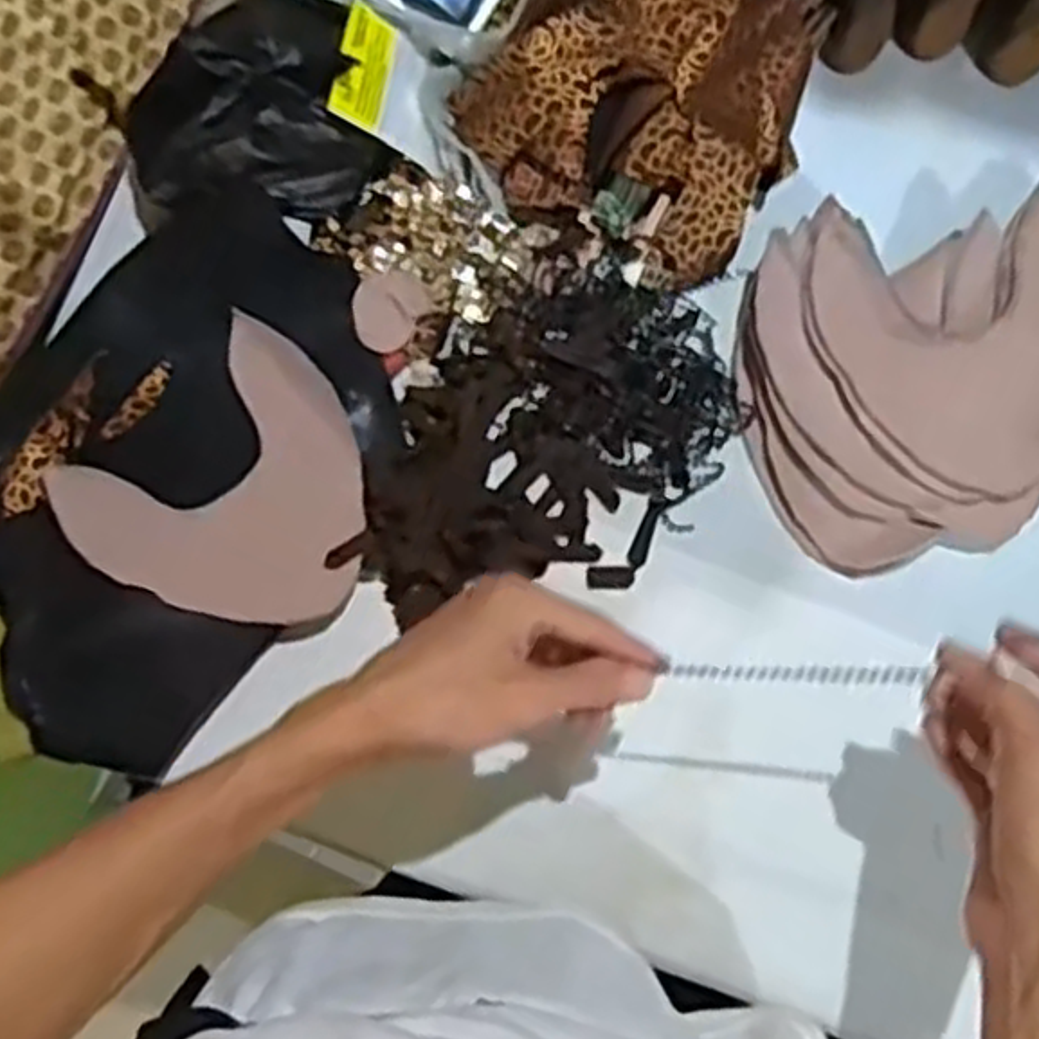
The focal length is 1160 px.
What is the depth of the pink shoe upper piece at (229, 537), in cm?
66.3
